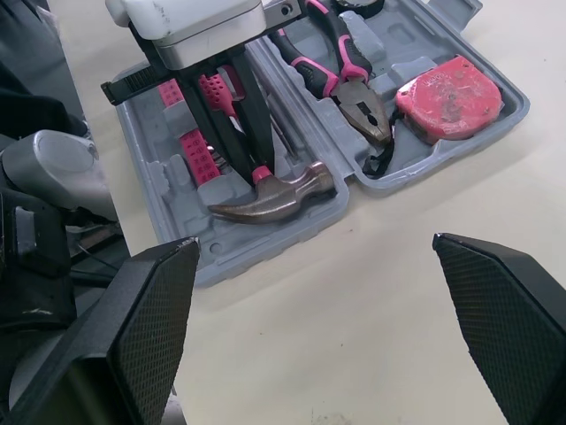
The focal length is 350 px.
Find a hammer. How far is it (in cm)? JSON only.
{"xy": [275, 197], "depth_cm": 21.9}
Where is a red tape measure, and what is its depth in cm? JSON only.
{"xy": [447, 98], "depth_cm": 22.7}
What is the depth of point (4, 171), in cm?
35.4
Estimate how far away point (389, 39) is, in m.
0.274
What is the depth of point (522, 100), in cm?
21.9
